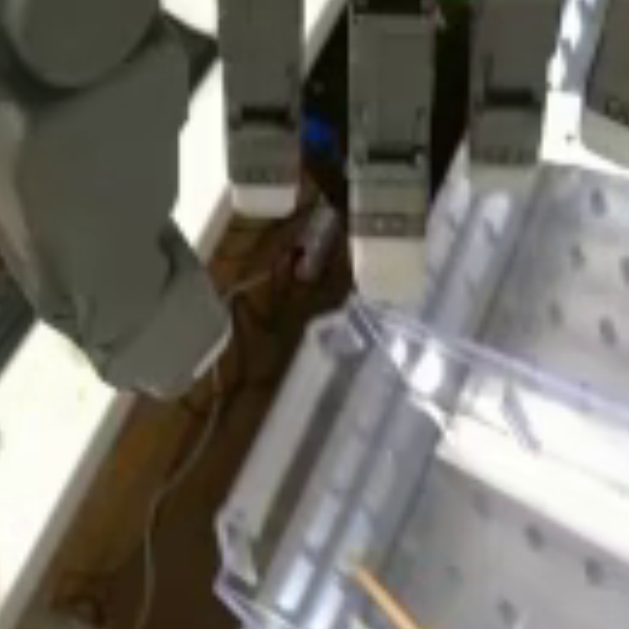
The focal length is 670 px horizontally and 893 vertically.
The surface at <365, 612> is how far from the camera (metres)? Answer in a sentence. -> The distance between the lens and the surface at <365, 612> is 0.295 metres.
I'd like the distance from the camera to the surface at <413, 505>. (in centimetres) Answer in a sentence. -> The distance between the lens and the surface at <413, 505> is 30.8 centimetres.
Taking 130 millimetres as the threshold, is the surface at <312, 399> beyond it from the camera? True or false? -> True.
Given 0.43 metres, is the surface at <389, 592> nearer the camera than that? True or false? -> True.
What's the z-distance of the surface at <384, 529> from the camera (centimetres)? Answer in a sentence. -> From the lens, the surface at <384, 529> is about 30.9 centimetres away.
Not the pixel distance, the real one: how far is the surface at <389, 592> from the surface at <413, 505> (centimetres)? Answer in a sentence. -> Going straight from the surface at <389, 592> to the surface at <413, 505> covers 3.2 centimetres.
